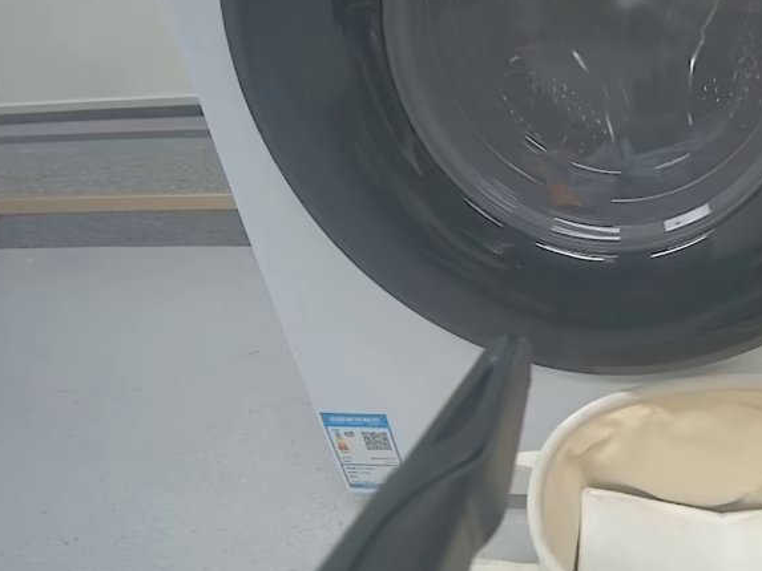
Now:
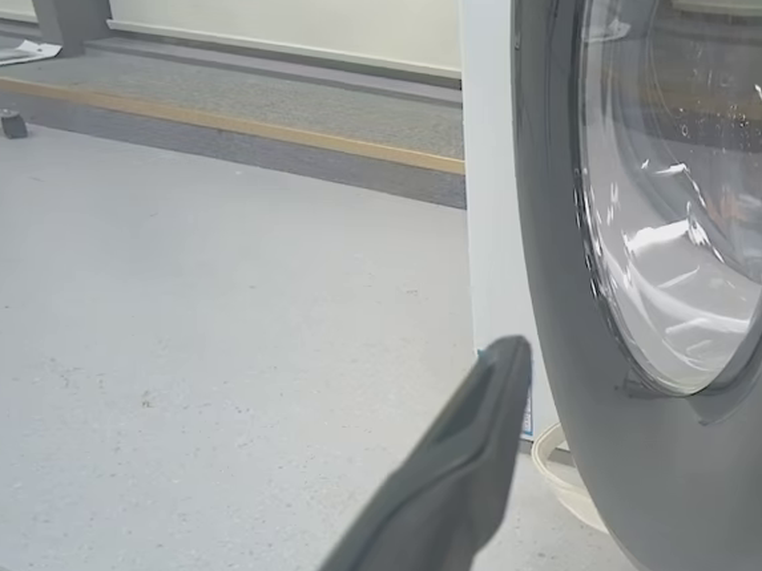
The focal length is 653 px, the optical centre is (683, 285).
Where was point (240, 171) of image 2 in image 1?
[27, 259]
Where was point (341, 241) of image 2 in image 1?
[160, 313]
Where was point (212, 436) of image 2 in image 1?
out of view
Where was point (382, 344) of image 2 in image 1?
[225, 423]
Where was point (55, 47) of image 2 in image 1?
out of view
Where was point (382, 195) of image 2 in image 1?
[202, 251]
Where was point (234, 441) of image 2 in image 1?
out of view
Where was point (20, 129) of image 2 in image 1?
out of view
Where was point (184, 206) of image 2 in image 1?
out of view
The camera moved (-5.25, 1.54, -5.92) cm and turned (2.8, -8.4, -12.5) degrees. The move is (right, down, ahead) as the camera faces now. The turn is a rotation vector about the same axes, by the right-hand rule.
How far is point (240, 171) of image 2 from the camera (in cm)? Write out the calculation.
Match in image 1: (27, 259)
Lens distortion: too large to triangulate
Estimated depth ≈ 151.4 cm
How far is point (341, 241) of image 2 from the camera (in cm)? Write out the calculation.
Match in image 1: (160, 313)
Lens distortion: too large to triangulate
Estimated depth ≈ 127.8 cm
